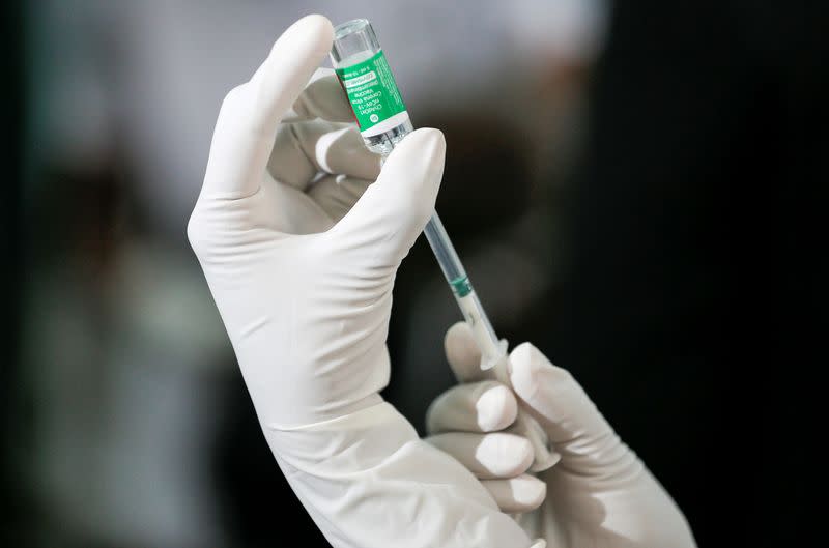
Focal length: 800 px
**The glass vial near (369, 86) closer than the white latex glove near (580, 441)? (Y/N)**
Y.

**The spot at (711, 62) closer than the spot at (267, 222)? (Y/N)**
N.

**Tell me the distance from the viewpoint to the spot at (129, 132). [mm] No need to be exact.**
I'd say 335 millimeters.

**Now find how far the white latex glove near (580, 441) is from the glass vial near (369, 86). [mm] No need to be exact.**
159 millimeters or so.

